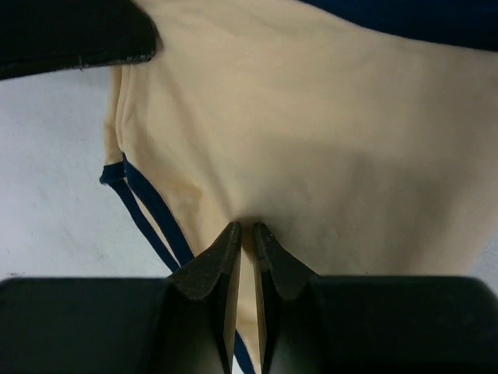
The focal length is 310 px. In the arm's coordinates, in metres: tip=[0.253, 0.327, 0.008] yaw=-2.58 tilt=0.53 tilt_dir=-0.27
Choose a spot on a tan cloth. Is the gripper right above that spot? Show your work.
Tan cloth: at (285, 116)
Going straight down, the gripper lands at: (241, 224)
Error right in the image ≈ 0.019 m
Error up in the image ≈ 0.056 m
Image right, in the arm's axes = (cos(yaw), sin(yaw)) = (cos(-2.58), sin(-2.58)) = (-0.846, -0.533)
Image up, in the arm's axes = (-sin(yaw), cos(yaw)) = (0.533, -0.846)
Move = error right · image right + error up · image up = 0.019 · (-0.846, -0.533) + 0.056 · (0.533, -0.846) = (0.014, -0.058) m
New position = tip + move = (0.253, 0.327) + (0.014, -0.058) = (0.267, 0.269) m
Length of the move = √(0.014² + (-0.058)²) = 0.060 m
Lined up (within 0.02 m)? 0.060 ≥ 0.02, so no
